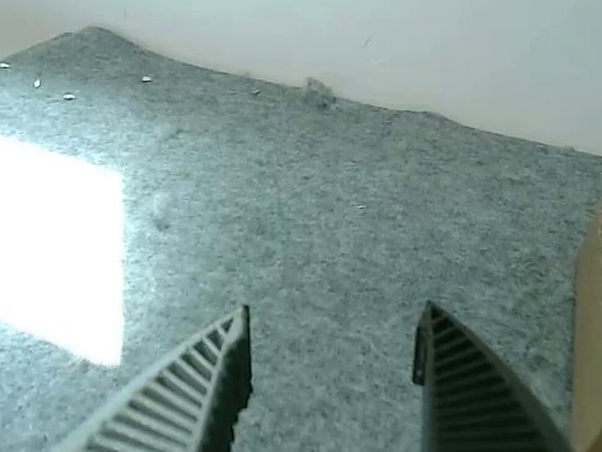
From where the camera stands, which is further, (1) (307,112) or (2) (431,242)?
(1) (307,112)

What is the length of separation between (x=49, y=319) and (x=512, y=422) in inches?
10.13

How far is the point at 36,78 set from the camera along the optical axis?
51.1cm

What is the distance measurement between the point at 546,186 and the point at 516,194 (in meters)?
0.03

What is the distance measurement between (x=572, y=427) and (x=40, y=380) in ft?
0.79

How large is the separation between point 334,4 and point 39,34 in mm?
351

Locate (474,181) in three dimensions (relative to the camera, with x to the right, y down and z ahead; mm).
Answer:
(126, -32, 405)

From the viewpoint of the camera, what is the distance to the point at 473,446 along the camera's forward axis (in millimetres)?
85

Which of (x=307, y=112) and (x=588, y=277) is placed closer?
(x=588, y=277)

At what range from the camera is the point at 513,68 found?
0.44m

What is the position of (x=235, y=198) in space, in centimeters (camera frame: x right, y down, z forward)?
(-4.5, -1.9, 37.9)

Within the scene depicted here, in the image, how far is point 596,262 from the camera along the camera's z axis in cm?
27.8

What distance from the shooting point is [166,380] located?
0.10 metres

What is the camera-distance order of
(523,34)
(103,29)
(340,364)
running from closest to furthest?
(340,364)
(523,34)
(103,29)

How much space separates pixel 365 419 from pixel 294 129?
0.27m

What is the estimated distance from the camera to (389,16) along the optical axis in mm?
454

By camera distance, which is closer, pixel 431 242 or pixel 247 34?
pixel 431 242

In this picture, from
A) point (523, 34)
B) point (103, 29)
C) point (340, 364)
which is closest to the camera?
point (340, 364)

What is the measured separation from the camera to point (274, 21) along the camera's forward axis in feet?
1.63

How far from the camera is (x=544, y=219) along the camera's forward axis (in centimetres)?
37.3

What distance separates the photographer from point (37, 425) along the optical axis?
0.793 feet

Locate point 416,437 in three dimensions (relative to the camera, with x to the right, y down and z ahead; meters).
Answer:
(0.050, 0.091, 0.241)

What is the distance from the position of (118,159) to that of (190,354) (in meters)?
0.33
